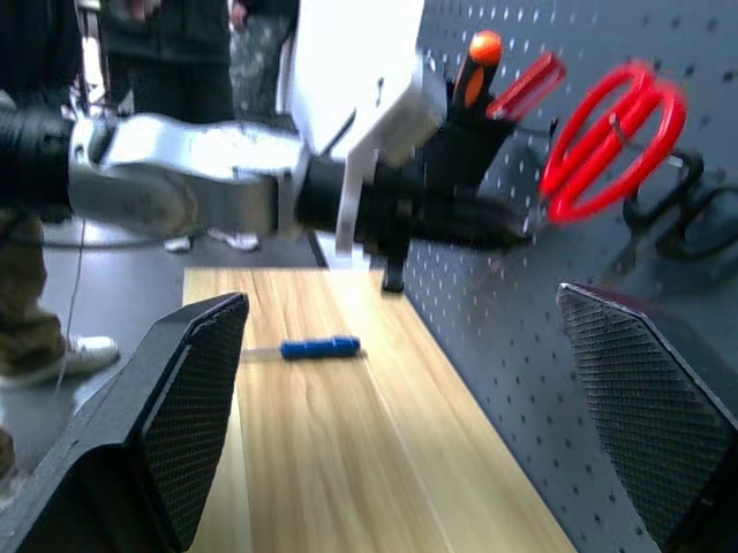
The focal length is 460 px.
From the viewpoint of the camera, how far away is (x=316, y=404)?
0.424 metres

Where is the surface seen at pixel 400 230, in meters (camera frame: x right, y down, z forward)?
(0.024, -0.026, 0.274)

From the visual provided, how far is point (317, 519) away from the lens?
0.324m

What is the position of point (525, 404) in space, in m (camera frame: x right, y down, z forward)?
(0.145, 0.117, 0.399)

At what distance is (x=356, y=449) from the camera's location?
38.5 centimetres

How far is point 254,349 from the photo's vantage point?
0.477 meters

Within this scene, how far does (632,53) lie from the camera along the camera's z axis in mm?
289

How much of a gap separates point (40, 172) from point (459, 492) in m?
0.367

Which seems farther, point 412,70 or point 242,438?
point 242,438

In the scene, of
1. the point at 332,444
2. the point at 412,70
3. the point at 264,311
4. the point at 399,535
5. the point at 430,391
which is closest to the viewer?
the point at 412,70

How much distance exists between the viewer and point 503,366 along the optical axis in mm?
430

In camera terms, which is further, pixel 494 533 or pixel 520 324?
pixel 520 324

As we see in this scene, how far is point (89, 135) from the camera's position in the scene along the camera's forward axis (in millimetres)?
247

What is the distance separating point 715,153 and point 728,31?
6.3cm

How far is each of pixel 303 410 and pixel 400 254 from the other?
0.676 ft

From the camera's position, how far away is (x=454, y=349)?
514mm

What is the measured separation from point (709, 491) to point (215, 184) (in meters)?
0.239

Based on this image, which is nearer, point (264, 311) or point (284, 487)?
point (284, 487)

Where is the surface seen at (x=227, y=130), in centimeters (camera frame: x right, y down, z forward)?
(-8.0, -8.6, 27.2)

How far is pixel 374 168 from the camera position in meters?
0.250

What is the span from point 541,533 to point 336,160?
31.9cm

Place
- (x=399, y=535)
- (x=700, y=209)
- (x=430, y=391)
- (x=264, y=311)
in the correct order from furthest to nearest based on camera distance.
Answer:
(x=264, y=311)
(x=430, y=391)
(x=399, y=535)
(x=700, y=209)

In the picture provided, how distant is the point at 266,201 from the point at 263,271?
1.236ft
